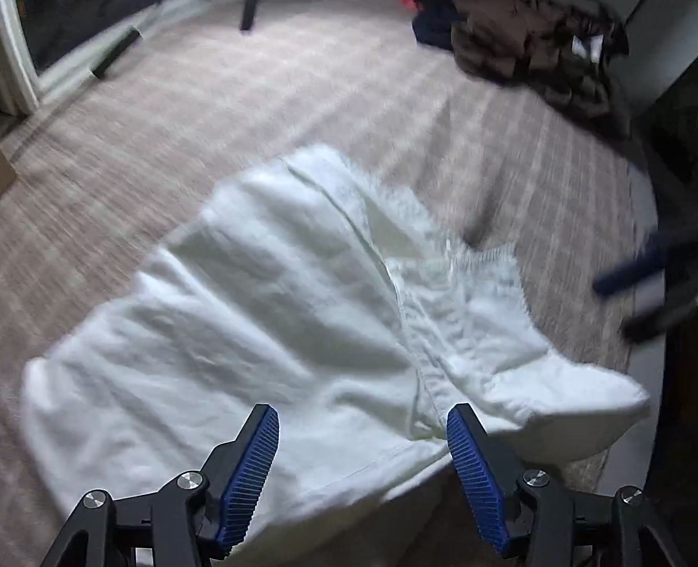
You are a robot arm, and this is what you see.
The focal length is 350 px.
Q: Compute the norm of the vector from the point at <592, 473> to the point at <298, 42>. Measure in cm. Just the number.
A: 51.5
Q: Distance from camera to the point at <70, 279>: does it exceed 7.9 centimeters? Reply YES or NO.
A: YES.
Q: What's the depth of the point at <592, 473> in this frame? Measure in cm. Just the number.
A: 18.5
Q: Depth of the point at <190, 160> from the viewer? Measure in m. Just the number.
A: 0.239
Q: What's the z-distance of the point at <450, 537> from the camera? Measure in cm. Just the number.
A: 15.3
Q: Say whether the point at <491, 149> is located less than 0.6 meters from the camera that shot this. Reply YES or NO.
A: YES.
